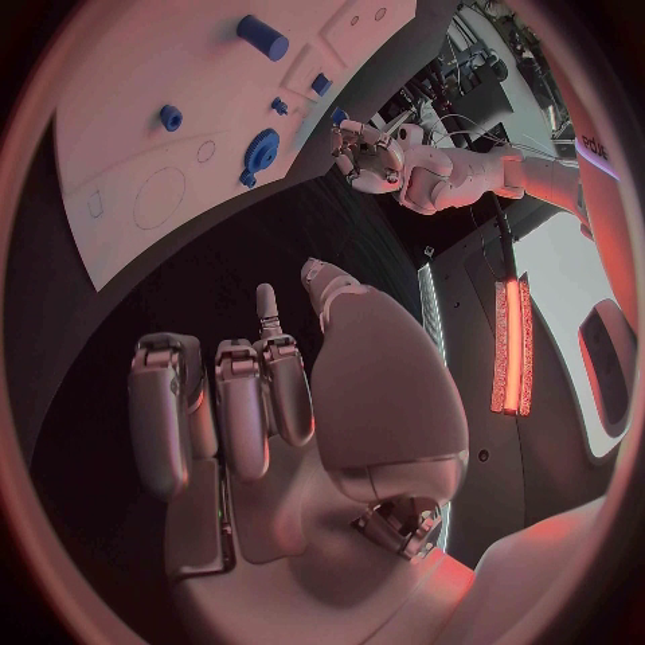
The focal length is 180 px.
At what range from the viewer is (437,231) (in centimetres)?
221.6

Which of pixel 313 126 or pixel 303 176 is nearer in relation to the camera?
pixel 313 126

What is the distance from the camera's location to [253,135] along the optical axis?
17.8 cm

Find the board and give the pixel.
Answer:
[149,69]

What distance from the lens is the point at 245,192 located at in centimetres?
29.9

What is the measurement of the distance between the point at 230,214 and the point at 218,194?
102 mm

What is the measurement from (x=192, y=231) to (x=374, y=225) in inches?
85.05

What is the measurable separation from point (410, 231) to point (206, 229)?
2817mm

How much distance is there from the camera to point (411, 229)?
2357mm

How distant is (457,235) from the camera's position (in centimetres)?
209.5

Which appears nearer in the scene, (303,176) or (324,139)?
(324,139)

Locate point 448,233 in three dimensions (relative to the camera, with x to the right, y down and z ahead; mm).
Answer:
(1936, -1060, 2150)

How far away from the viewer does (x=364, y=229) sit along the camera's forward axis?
1.764 metres

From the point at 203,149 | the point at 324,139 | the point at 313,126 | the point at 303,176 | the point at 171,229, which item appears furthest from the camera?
the point at 303,176

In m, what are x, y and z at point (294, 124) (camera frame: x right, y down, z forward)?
(-0.037, -0.259, 0.226)

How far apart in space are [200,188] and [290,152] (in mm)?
206

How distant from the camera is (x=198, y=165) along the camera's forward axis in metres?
0.142

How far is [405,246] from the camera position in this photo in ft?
8.239
